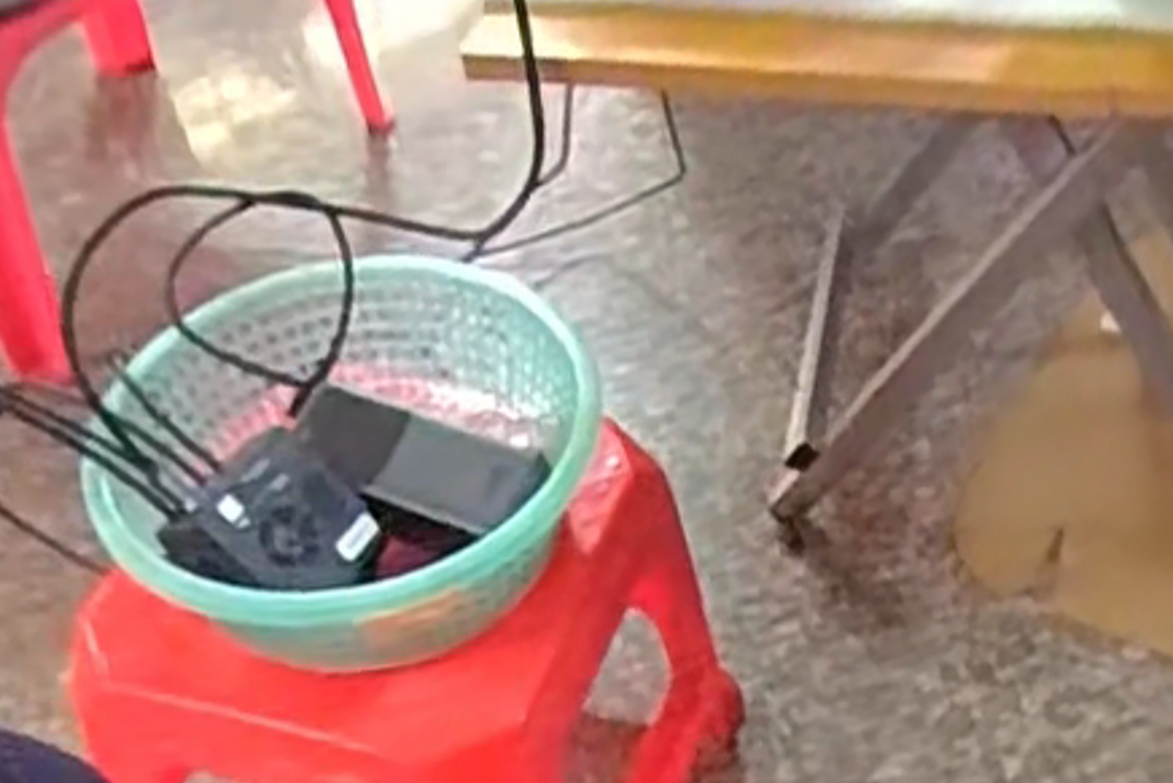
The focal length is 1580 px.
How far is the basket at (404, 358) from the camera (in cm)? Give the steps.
Edges: (79, 461), (593, 461)
Actual size ~ 26.4 cm
Size in the image = 593 - 79 = 514 px
Depth = focal length * actual size / size in the image = 1580 * 26.4 / 514 = 81.2 cm
